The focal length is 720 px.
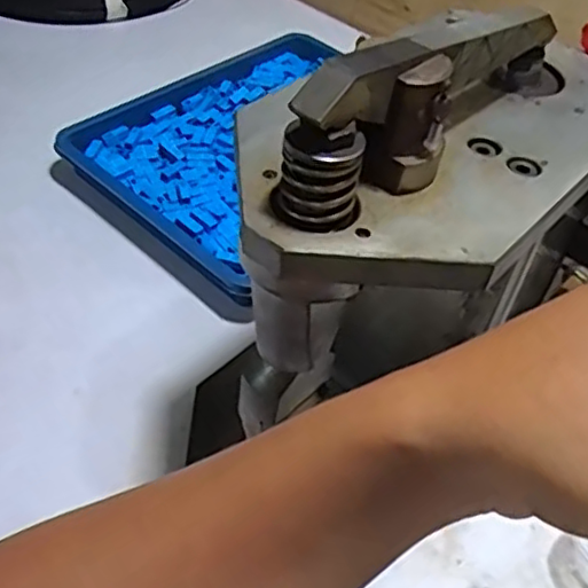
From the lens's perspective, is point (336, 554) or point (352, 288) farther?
point (352, 288)

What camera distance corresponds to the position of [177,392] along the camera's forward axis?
47.7 cm

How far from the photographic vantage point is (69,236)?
560 millimetres

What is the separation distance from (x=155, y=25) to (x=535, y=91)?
1.949 feet

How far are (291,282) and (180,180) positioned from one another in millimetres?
346

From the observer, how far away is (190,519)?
243 mm

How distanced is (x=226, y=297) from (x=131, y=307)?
0.071 metres

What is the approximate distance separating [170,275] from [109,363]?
0.293 feet

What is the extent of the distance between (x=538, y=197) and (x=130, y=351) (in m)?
0.300

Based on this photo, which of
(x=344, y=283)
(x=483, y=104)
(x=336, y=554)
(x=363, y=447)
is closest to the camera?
(x=363, y=447)

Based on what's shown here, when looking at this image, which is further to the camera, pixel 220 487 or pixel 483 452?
pixel 220 487

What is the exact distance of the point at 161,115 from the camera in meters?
0.640

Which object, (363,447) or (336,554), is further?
(336,554)

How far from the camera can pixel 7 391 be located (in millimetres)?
460

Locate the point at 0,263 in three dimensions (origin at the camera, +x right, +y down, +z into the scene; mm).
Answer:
(-217, -23, 527)

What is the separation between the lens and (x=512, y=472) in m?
0.195

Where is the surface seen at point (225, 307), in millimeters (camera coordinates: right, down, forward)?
(-49, 9, 515)

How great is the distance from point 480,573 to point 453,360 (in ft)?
0.825

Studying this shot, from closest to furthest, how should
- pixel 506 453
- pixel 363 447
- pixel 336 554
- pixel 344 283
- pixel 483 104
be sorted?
pixel 506 453 < pixel 363 447 < pixel 336 554 < pixel 344 283 < pixel 483 104

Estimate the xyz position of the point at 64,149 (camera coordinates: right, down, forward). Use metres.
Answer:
(-0.191, -0.120, 0.586)

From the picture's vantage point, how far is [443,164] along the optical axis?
0.305 meters

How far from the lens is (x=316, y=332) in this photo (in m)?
0.308

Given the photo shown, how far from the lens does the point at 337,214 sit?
272mm
